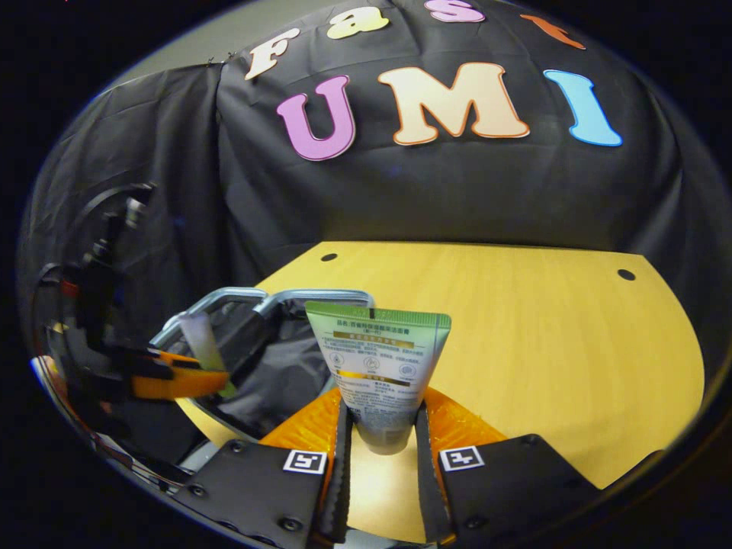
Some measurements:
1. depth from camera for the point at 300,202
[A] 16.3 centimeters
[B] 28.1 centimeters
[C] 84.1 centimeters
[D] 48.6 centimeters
C
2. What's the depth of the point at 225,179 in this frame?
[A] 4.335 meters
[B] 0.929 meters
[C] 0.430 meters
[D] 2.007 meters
B
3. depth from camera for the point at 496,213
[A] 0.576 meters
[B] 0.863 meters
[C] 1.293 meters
A
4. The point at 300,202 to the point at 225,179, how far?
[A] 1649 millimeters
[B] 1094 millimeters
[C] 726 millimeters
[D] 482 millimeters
D
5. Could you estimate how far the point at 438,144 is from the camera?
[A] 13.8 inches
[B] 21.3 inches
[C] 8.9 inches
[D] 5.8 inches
B
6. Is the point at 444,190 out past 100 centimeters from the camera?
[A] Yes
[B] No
B
